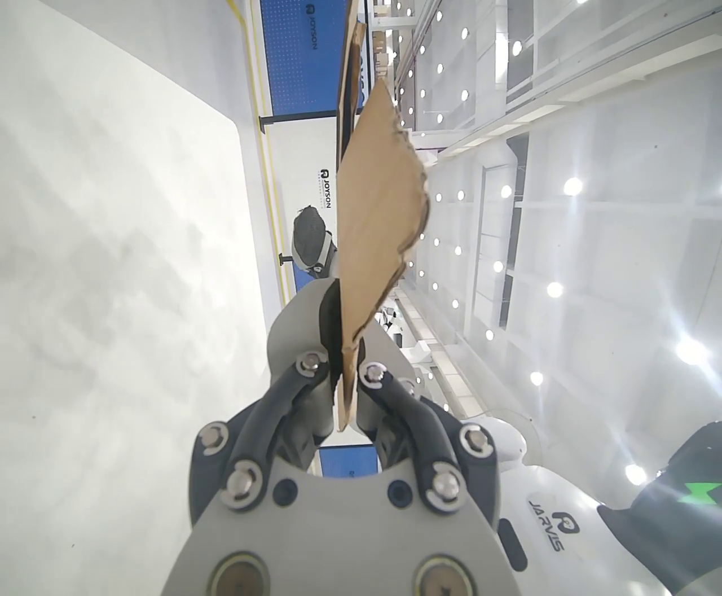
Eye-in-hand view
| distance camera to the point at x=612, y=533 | 32.5 cm |
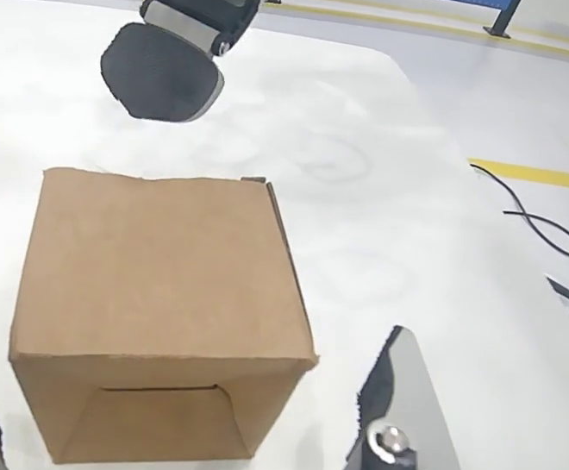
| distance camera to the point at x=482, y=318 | 26.8 cm |
